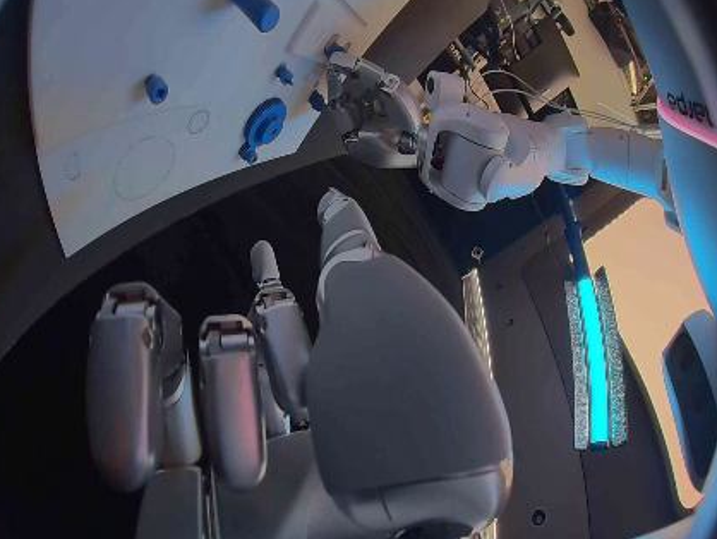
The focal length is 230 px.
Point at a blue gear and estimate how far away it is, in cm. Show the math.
Position in the image: (265, 126)
Edges: (239, 153), (283, 103)
Size in pixels = sqrt((283 - 239)**2 + (153 - 103)**2) = 67 px
Actual size ~ 7.6 cm
Distance from the camera = focal length * actual size / size in pixels = 230 * 7.6 / 67 = 26.1 cm
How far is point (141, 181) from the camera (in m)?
0.17
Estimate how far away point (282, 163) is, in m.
0.43
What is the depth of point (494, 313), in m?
1.83
